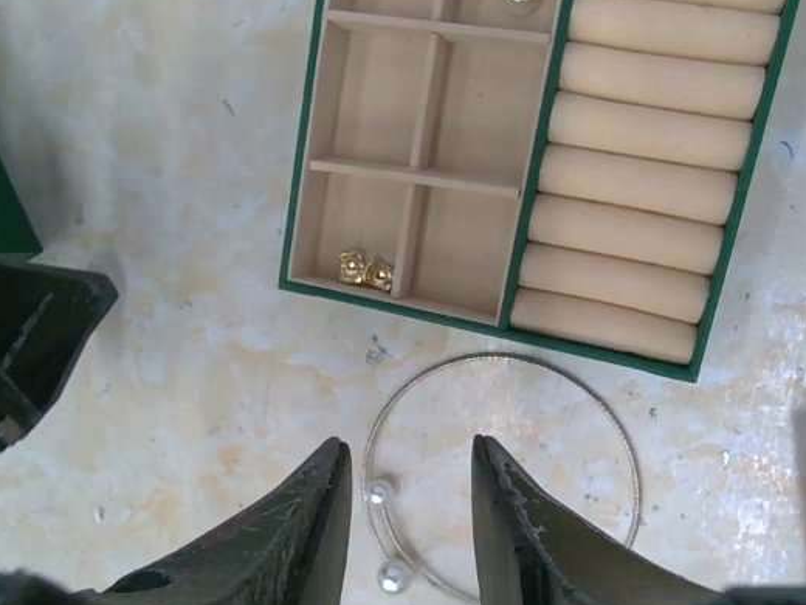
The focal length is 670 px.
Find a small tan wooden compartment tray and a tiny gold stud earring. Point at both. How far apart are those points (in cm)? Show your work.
Small tan wooden compartment tray: pixel (530, 134), depth ≈ 24.1 cm
Tiny gold stud earring: pixel (352, 258), depth ≈ 26.3 cm
Difference in the image plane ≈ 7.9 cm
Depth difference = 26.3 − 24.1 = 2.2 cm
Total distance = √(difference in the image plane² + depth difference²) = √(7.9² + 2.2²) = 8.2 cm
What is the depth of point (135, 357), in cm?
30.9
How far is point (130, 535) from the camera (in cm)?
32.8
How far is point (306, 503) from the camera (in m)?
0.101
